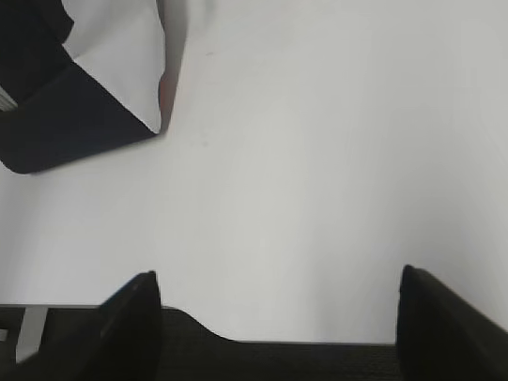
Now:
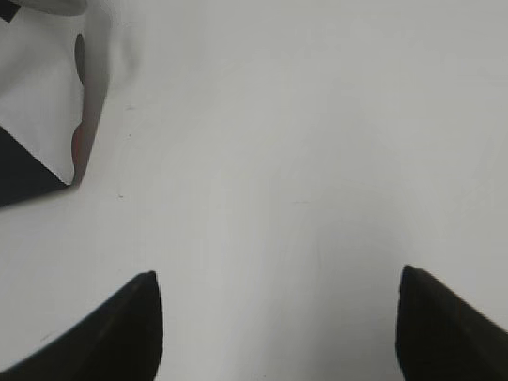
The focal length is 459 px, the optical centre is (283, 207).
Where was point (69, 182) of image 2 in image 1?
[157, 131]
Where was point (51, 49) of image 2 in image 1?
out of view
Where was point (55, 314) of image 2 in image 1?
[153, 255]
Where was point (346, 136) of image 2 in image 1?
[432, 77]
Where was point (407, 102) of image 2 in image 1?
[504, 36]
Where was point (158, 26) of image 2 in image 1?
out of view
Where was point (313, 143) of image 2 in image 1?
[396, 85]
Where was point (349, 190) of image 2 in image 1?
[435, 135]
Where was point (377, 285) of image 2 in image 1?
[463, 235]
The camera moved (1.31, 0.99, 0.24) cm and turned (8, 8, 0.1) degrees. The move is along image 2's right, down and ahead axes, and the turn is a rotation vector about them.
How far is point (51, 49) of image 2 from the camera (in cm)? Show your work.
Match in image 1: out of view, so can't triangulate
Estimated depth ≈ 37.4 cm
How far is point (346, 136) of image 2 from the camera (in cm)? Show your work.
Match in image 1: (432, 77)
Lens distortion: small
With the camera's turn undone = (432, 77) rotated by (-8, -8, -0.1) degrees = (360, 147)
Shift in x = 360 − 346 = 14 px
Pixels from centre = 360 − 283 = 77 px
Depth = (focal length × move right − pixels from centre × move ahead) / shift = (459 × 1.31 − 77 × 0.24) / 14 = (601.29 − 18.48) / 14 = 582.81 / 14 = 41.6 cm
